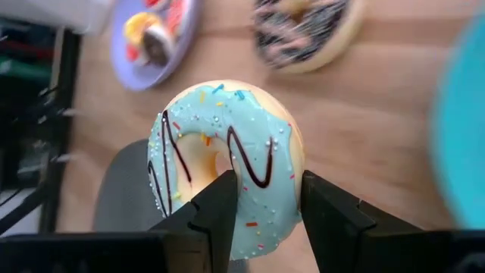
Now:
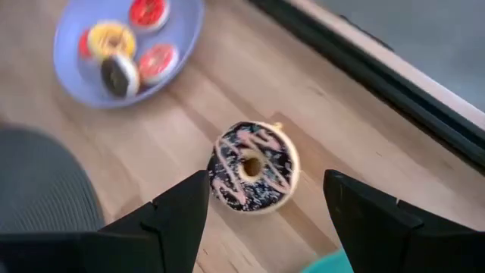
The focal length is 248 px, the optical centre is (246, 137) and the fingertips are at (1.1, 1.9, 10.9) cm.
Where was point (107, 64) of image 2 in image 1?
[146, 41]
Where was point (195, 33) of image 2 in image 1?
out of view
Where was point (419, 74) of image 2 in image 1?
out of view
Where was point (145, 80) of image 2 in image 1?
[175, 31]
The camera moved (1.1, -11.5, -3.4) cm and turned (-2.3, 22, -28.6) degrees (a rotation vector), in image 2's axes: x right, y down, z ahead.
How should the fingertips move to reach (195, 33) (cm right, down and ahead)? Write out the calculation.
In image 1: out of view, so can't triangulate
Depth ≈ 26.3 cm
Right of the camera = (x - centre x) · depth / focal length = (195 - 246) · 26.3 / 248 = -5.4 cm
Down from the camera = (y - centre y) · depth / focal length = (33 - 137) · 26.3 / 248 = -11.0 cm
Offset = (right, down, depth) - fingertips = (-5.4, -11.0, 26.3) - (1.1, 1.9, 10.9) = (-6.5, -12.9, 15.4) cm
Would the fingertips close on that exact spot? no
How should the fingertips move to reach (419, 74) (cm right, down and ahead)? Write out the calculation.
In image 1: out of view, so can't triangulate
Depth ≈ 21.3 cm
Right of the camera ≈ 15.0 cm
Down from the camera ≈ -5.5 cm
Offset = (right, down, depth) - fingertips = (15.0, -5.5, 21.3) - (1.1, 1.9, 10.9) = (13.9, -7.4, 10.4) cm
Would the fingertips close on that exact spot? no
